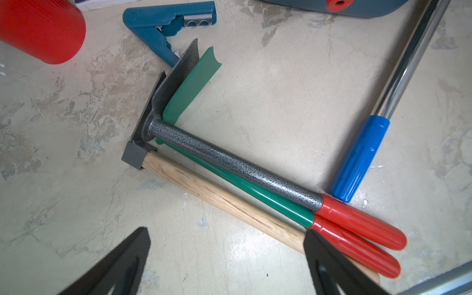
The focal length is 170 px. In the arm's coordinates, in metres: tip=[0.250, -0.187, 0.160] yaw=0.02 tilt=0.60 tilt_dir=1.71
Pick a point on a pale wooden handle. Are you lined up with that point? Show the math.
Pale wooden handle: pixel (156, 163)
Where the gripper would land if it went straight down: (237, 196)
Gap right in the picture ~ -0.108 m
Gap up in the picture ~ 0.042 m
Picture right, in the arm's axes = (cos(yaw), sin(yaw)) = (cos(0.02), sin(0.02)) = (1.000, 0.020)
Picture up, in the arm's axes = (-sin(yaw), cos(yaw)) = (-0.020, 1.000)
Move = gap right * picture right + gap up * picture up = -0.108 * (1.000, 0.020) + 0.042 * (-0.020, 1.000) = (-0.109, 0.040) m
Target = tip + move = (0.250, -0.187) + (-0.109, 0.040) = (0.141, -0.147) m
Distance to move = sqrt((-0.109)**2 + 0.040**2) = 0.116 m
Lined up (within 0.02 m)? 0.116 >= 0.02, so no
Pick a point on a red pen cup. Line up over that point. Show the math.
Red pen cup: pixel (41, 26)
Where the gripper would land if it went straight down: (237, 196)
Gap right in the picture ~ -0.263 m
Gap up in the picture ~ 0.217 m
Picture right, in the arm's axes = (cos(yaw), sin(yaw)) = (cos(0.02), sin(0.02)) = (1.000, 0.020)
Picture up, in the arm's axes = (-sin(yaw), cos(yaw)) = (-0.020, 1.000)
Move = gap right * picture right + gap up * picture up = -0.263 * (1.000, 0.020) + 0.217 * (-0.020, 1.000) = (-0.267, 0.212) m
Target = tip + move = (0.250, -0.187) + (-0.267, 0.212) = (-0.017, 0.025) m
Distance to move = sqrt((-0.267)**2 + 0.212**2) = 0.341 m
Lined up before moving (within 0.02 m)? 0.341 >= 0.02, so no
